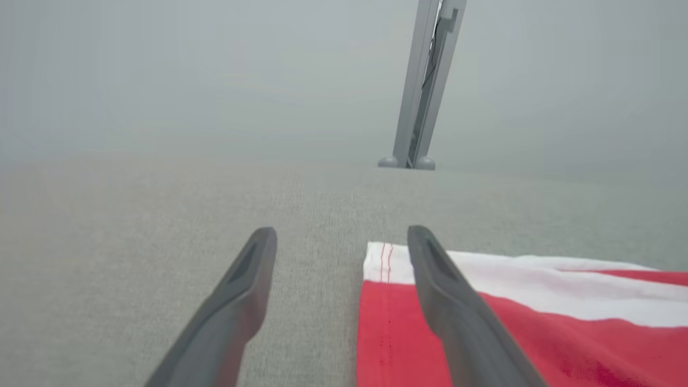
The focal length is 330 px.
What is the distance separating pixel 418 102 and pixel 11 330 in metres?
0.627

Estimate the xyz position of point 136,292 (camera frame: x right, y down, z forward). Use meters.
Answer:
(-0.134, 0.064, 0.209)

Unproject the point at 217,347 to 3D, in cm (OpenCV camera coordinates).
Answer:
(-2.5, 3.0, 6.4)

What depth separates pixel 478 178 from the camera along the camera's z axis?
37.5cm

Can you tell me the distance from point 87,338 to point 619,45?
31.96 inches

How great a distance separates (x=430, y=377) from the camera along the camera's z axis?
0.164 m

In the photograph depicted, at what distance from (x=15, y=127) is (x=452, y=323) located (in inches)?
37.75

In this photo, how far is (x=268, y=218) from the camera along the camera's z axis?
0.281 m

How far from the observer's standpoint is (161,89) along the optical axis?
64.0 cm

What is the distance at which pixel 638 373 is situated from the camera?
162 mm

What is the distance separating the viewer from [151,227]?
0.870 feet

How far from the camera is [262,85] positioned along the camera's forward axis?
62.9cm

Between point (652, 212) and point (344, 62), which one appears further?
point (344, 62)

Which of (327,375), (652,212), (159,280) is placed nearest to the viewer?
(327,375)

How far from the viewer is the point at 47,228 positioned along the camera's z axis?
260 millimetres

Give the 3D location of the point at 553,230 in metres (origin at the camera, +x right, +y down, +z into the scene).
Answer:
(0.186, 0.033, 0.290)

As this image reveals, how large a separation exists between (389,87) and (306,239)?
44.4 cm

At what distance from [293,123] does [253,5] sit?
0.209 meters

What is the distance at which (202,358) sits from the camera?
6.0 cm

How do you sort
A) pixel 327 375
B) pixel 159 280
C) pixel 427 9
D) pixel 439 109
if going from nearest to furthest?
pixel 327 375
pixel 159 280
pixel 427 9
pixel 439 109

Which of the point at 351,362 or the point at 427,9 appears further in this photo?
the point at 427,9

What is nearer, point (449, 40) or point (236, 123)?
point (449, 40)

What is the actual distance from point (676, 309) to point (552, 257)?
0.079 metres
